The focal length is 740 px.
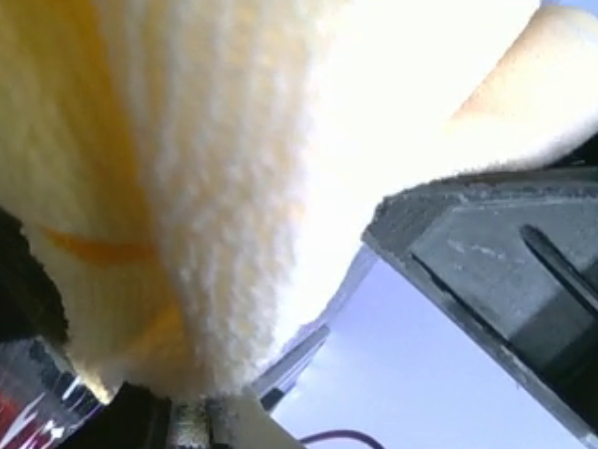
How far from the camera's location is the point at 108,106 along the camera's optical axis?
0.226 feet

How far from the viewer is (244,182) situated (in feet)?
0.244

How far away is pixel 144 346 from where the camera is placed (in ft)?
0.325

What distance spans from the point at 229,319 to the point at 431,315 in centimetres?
70.9

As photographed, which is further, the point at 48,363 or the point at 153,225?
the point at 48,363

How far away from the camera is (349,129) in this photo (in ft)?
0.247

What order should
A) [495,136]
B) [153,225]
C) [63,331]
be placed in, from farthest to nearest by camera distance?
[495,136], [63,331], [153,225]

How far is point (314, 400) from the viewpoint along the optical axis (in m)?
0.818

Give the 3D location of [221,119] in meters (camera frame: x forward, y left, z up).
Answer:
(0.069, 0.007, 0.010)

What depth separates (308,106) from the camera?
0.070 meters

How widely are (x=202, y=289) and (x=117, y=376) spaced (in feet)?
0.097

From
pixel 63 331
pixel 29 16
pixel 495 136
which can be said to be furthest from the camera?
pixel 495 136

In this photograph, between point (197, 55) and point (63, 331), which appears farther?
point (63, 331)

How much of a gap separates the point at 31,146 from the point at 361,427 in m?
0.778

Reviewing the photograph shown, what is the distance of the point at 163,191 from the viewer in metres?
0.075

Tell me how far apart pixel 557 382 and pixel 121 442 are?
128 mm

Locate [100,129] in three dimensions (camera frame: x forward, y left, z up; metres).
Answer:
(0.071, 0.019, 0.009)

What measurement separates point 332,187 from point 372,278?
0.715 meters

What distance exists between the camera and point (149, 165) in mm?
73

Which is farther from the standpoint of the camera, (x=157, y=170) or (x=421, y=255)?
(x=421, y=255)

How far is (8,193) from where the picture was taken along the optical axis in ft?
0.239

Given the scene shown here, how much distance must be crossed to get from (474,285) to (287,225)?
3.84 inches

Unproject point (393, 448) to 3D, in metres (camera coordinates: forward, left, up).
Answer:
(0.799, -0.101, -0.241)
